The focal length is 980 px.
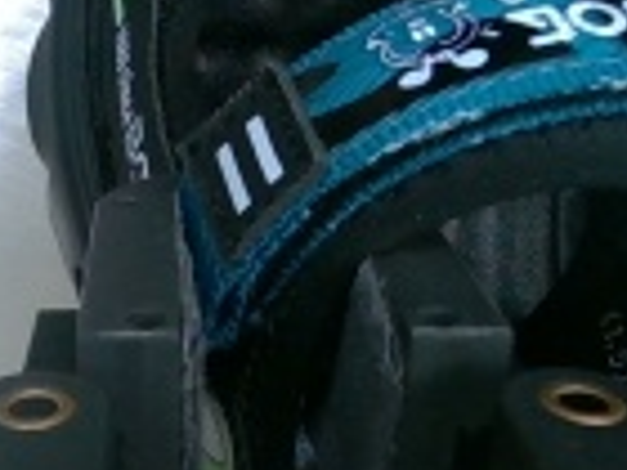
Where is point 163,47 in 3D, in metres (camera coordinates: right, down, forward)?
(-0.020, -0.024, 0.126)

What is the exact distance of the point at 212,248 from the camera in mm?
99

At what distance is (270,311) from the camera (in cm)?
9.6

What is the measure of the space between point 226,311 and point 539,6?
0.043 metres

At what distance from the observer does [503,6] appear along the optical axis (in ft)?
0.332

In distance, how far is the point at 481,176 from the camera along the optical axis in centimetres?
9.5

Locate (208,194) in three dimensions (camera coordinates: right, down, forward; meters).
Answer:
(-0.011, -0.004, 0.102)

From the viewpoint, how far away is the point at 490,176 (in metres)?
0.095

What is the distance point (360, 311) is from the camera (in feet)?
0.308

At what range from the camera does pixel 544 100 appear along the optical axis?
9.5cm

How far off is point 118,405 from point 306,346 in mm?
23

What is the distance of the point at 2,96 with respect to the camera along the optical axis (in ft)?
1.257

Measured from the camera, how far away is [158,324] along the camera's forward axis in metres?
0.084

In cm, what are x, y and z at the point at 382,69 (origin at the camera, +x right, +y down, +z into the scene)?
(0.6, -1.6, 9.8)
